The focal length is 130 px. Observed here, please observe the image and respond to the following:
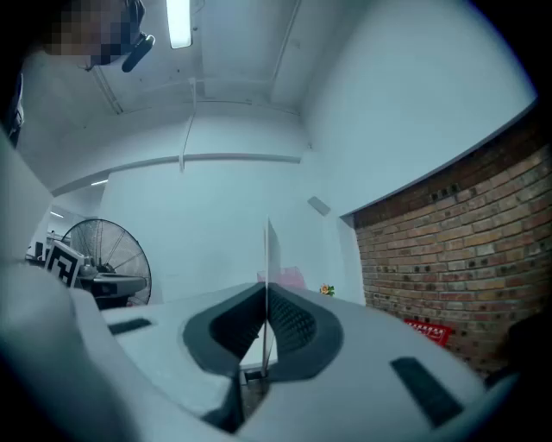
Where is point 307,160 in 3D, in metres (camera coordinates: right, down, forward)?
(0.355, -0.604, 1.207)

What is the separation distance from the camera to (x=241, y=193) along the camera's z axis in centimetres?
110.6

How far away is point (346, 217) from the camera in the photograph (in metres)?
1.09

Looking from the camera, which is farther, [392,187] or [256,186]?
[256,186]

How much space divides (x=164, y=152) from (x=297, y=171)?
54.15 inches

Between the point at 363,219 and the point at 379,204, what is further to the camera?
the point at 363,219

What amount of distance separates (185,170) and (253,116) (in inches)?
40.00

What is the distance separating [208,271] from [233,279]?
0.20m

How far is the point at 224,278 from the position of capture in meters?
0.91

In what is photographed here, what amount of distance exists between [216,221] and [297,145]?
116.0 centimetres

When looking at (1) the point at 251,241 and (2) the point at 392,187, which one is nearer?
(2) the point at 392,187

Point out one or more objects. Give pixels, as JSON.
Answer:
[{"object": "notebook", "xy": [268, 260]}]

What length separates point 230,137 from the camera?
116.3 cm

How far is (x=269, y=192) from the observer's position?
3.841ft

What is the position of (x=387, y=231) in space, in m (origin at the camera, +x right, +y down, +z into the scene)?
(0.835, 0.081, 0.756)

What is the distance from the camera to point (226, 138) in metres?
1.15

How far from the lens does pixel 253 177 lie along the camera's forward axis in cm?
117.3

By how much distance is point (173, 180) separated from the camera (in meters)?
0.99
